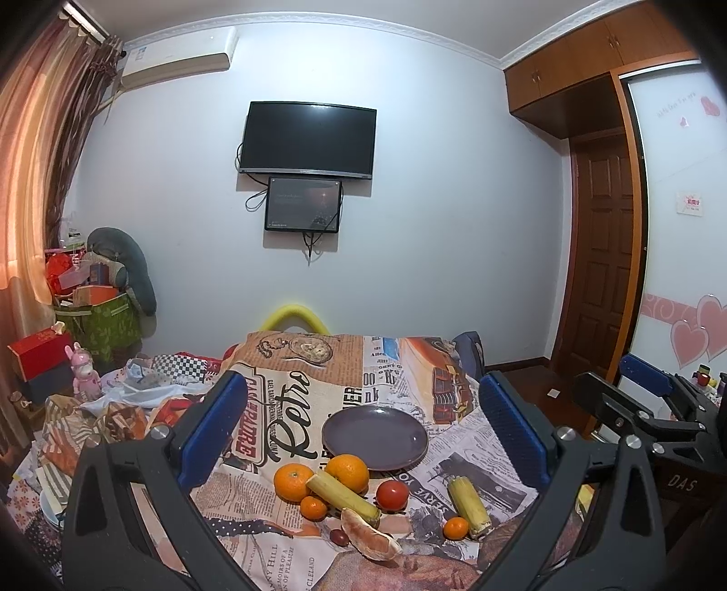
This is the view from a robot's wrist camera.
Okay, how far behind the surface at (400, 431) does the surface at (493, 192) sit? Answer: 3.9ft
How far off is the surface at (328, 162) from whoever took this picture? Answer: 4.5ft
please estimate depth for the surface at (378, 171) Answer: 4.9ft
